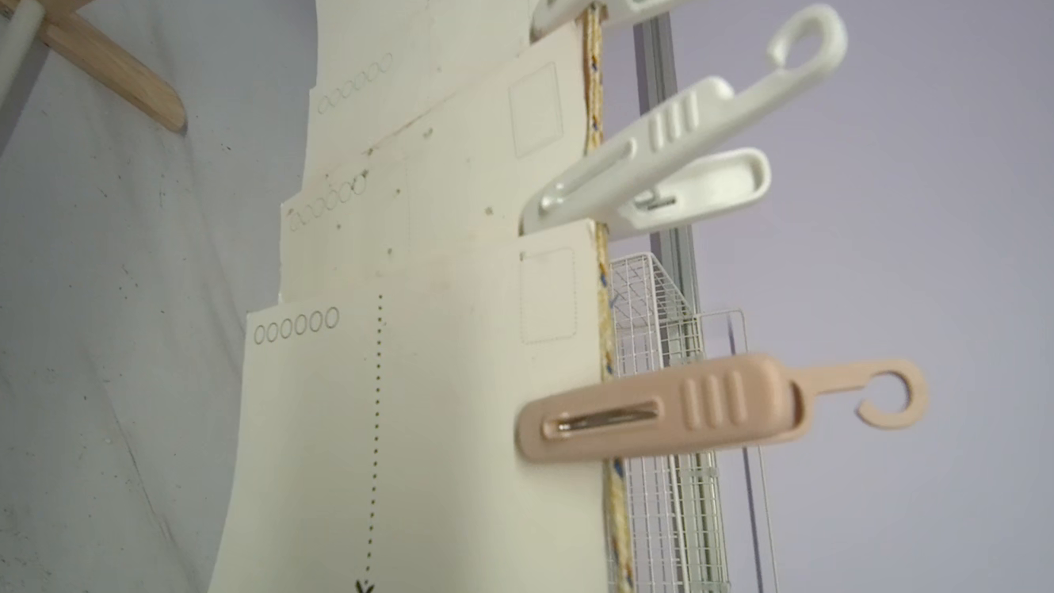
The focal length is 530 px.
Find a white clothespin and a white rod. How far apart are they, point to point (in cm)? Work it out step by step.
White clothespin: pixel (644, 185), depth ≈ 11.7 cm
White rod: pixel (21, 36), depth ≈ 36.6 cm
Difference across the image ≈ 41.8 cm
Depth difference = 36.6 - 11.7 = 24.9 cm
Total distance = √(difference across the image² + depth difference²) = √(41.8² + 24.9²) = 48.7 cm
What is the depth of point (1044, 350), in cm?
42.1
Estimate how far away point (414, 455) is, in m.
0.133
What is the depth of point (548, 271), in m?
0.125
